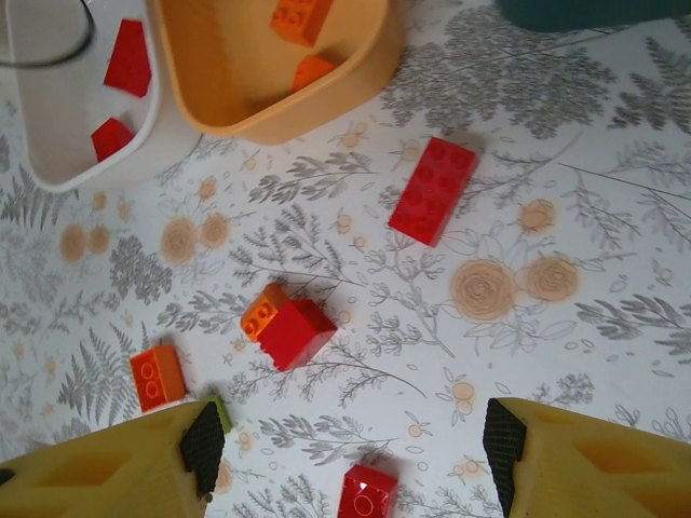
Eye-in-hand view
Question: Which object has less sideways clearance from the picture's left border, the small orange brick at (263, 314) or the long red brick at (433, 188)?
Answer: the small orange brick

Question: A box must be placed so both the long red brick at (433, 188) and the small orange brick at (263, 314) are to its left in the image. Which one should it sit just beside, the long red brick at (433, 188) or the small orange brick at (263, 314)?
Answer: the long red brick

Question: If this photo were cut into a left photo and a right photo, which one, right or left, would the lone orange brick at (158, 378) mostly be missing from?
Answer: right

